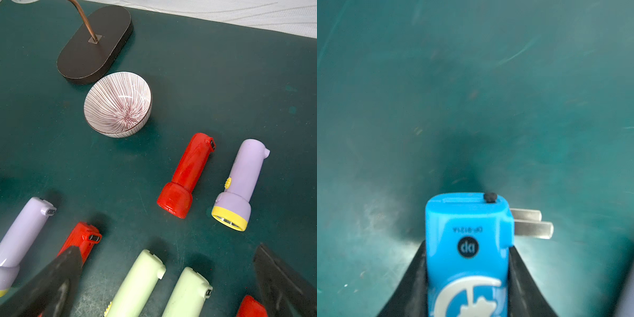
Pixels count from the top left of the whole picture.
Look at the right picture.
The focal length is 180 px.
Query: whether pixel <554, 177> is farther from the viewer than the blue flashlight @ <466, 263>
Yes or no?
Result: yes
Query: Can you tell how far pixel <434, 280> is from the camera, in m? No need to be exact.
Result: 0.07 m
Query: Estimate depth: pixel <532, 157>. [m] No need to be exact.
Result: 0.13 m
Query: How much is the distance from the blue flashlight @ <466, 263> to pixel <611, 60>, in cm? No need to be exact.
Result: 15 cm
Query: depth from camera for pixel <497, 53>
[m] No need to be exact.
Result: 0.11 m
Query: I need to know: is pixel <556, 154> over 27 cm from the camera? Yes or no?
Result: no
